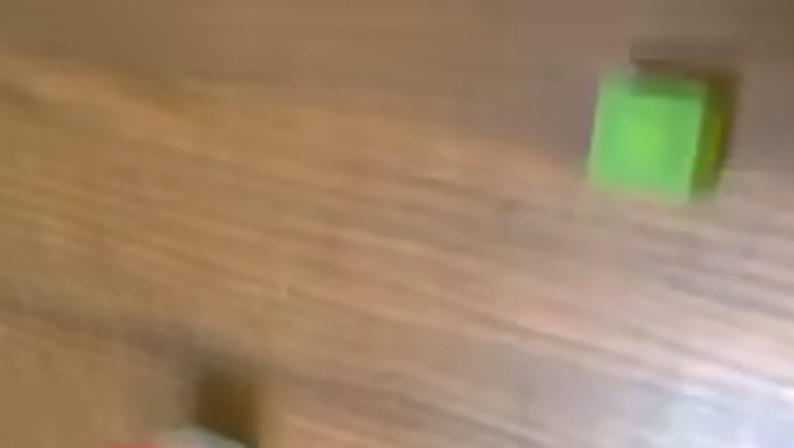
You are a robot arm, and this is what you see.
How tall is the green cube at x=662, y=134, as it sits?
about 2.6 cm
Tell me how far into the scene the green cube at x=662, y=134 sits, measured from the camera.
about 30.4 cm
